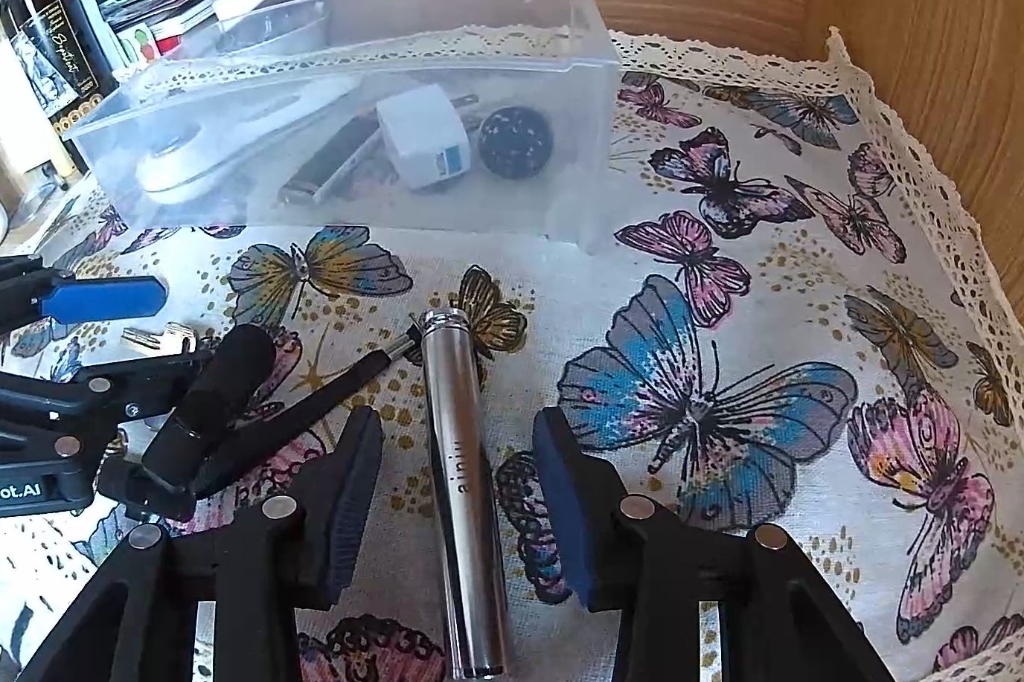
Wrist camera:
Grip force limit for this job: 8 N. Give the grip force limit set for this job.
8 N
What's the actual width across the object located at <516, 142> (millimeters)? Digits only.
25
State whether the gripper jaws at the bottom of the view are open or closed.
Open
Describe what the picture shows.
A robot gripper with blue-padded jaws is poised around a shiny silver tube on a butterfly-print cloth, with a clear plastic bin of small items behind it.
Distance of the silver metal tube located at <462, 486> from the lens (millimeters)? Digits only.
107
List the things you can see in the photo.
A shiny silver tube, a clear plastic bin with small items in it, a black jointed object, a key, books, a butterfly-print cloth and black gripper jaws with blue pads.
